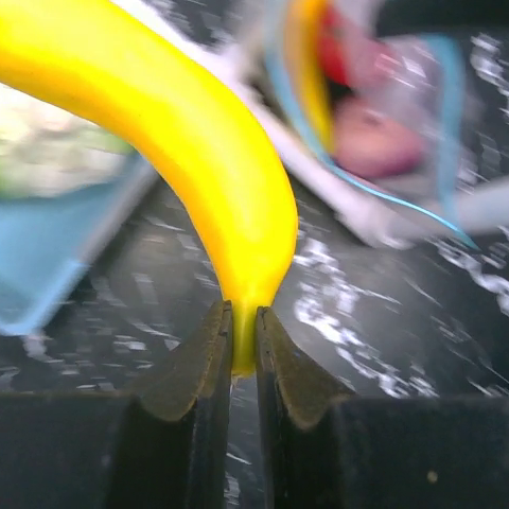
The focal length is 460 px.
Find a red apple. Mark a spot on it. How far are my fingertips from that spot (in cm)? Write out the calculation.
Where the fingertips would meet: at (242, 313), depth: about 14.9 cm
Red apple: at (381, 147), depth: about 35.1 cm
Ahead = object depth - fingertip depth = 35.1 - 14.9 = 20.2 cm
Right of the fingertips: about 10.4 cm
Down from the fingertips: about -10.3 cm
Straight-line distance = sqrt(ahead^2 + right^2 + down^2) = sqrt(20.2^2 + 10.4^2 + (-10.3)^2) = 24.9 cm
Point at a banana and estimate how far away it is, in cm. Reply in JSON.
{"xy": [68, 50], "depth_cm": 12.4}
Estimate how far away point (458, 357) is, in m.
0.428
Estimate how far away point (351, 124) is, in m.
0.354
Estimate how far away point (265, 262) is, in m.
0.146
